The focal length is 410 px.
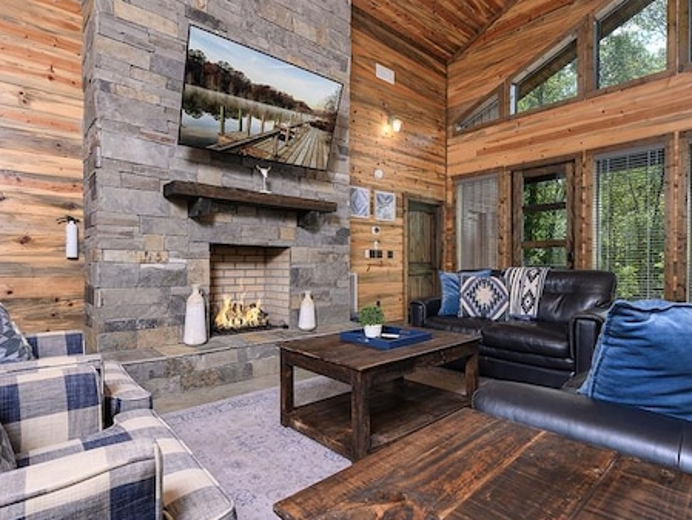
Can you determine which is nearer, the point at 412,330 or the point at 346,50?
the point at 412,330

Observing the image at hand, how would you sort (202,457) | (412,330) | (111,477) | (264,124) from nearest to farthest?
1. (111,477)
2. (202,457)
3. (412,330)
4. (264,124)

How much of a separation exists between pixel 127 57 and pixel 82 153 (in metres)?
0.85

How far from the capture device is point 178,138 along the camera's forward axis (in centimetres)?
316

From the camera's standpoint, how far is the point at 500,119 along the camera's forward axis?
219 inches

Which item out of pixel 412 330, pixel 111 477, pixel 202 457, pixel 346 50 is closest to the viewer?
pixel 111 477

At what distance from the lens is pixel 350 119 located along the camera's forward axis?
16.2 ft

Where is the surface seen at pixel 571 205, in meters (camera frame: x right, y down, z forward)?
(2.71, -0.64, 4.92)

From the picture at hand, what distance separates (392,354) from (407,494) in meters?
1.39

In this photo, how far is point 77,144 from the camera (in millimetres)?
3282

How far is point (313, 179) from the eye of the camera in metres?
4.07

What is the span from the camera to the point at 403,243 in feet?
18.3

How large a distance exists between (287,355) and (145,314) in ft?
4.60

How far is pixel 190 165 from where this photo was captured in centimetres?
328

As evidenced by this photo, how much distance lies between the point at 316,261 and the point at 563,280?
2.21 meters

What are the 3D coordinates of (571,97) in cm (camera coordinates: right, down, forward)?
(270, -193, 495)

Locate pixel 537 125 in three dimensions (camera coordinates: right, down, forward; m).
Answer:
(2.42, -1.69, 5.21)

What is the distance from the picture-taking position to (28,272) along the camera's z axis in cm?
309

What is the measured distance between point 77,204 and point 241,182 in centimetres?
128

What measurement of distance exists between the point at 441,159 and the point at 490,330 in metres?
3.71

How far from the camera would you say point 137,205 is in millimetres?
3012

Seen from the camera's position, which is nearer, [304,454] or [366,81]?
[304,454]

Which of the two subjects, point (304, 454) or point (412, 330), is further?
point (412, 330)
